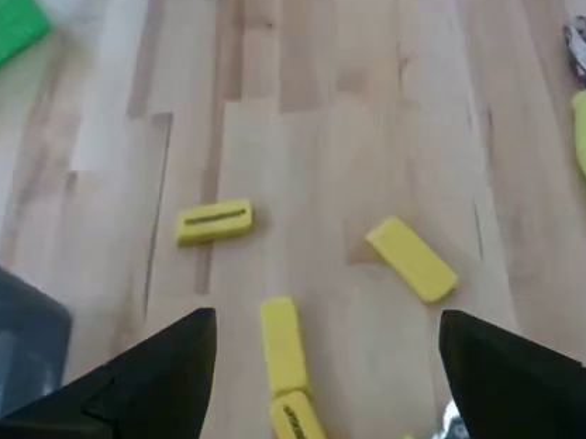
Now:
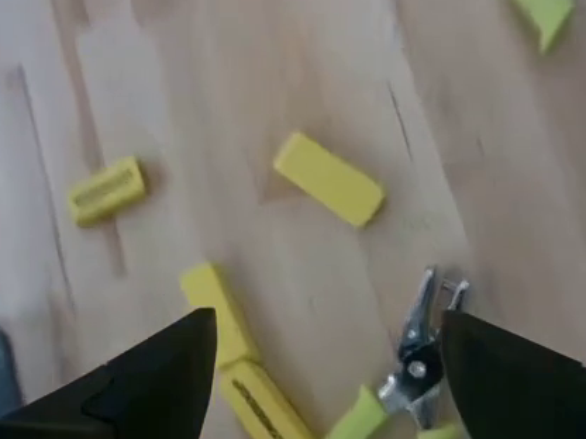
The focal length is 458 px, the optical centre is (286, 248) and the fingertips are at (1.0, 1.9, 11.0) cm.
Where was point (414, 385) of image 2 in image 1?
out of view
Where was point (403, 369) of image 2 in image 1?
[448, 429]
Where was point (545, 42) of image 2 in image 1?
out of view
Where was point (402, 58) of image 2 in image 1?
[488, 188]
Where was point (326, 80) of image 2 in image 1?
[423, 188]
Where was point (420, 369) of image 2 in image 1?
[464, 432]
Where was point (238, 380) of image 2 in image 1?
[290, 408]
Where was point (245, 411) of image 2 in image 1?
[289, 438]
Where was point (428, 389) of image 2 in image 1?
out of view
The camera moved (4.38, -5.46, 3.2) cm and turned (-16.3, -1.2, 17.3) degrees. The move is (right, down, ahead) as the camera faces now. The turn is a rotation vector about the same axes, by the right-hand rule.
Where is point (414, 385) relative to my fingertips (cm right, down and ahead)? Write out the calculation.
Match in image 1: out of view, so can't triangulate
Depth ≈ 18.8 cm
Right of the camera = (x - centre x) × depth / focal length = (414 - 286) × 18.8 / 458 = 5.3 cm
Down from the camera = (y - centre y) × depth / focal length = (385 - 248) × 18.8 / 458 = 5.6 cm
Offset = (right, down, depth) - fingertips = (5.3, 5.6, 18.8) - (1.0, 1.9, 11.0) = (4.3, 3.7, 7.8) cm
Would the fingertips close on that exact spot? no
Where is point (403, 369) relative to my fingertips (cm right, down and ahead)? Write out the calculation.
Match in image 1: (448, 429)
Lens distortion: small
With the camera's turn undone = (448, 429) rotated by (16.3, 1.2, -17.3) degrees = (476, 239)
Parallax in y = 239 - 369 = -130 px
Pixels from centre = 239 - 248 = -9 px
Depth = (focal length × move down - pixels from centre × move ahead) / parallax = (458 × (-5.46) - (-9) × 3.2) / (-130) = (-2500.68 - (-28.8)) / (-130) = -2471.88 / (-130) = 19.0 cm
Right of the camera = (x - centre x) × depth / focal length = (403 - 286) × 19.0 / 458 = 4.9 cm
Down from the camera = (y - centre y) × depth / focal length = (369 - 248) × 19.0 / 458 = 5.0 cm
Offset = (right, down, depth) - fingertips = (4.9, 5.0, 19.0) - (1.0, 1.9, 11.0) = (3.9, 3.1, 8.0) cm
Would the fingertips close on that exact spot? no
